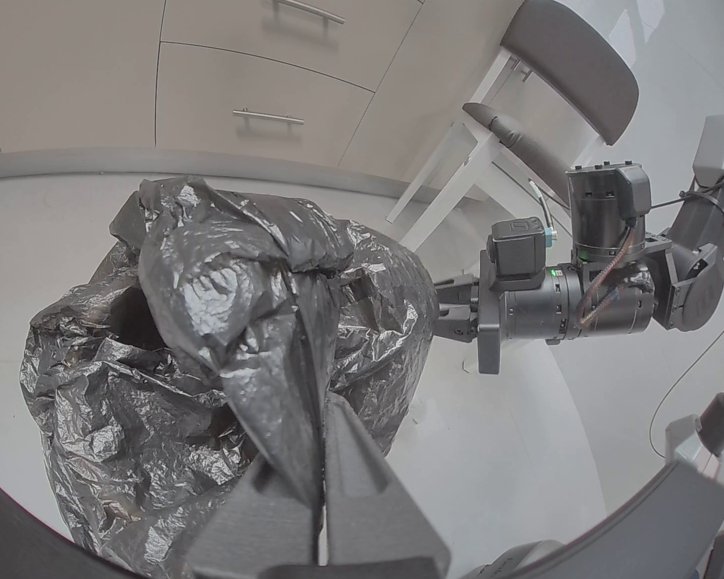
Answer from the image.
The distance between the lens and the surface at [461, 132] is 57.3 cm.
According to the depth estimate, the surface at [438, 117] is 61.7 cm from the camera.
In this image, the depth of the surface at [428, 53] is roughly 43.6 cm.
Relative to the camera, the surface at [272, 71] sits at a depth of 36.3 cm.
